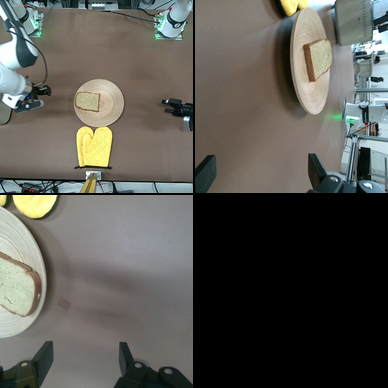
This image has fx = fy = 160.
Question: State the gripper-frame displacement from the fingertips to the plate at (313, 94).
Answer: Right 14.2 cm; up 4.4 cm; forward 34.3 cm

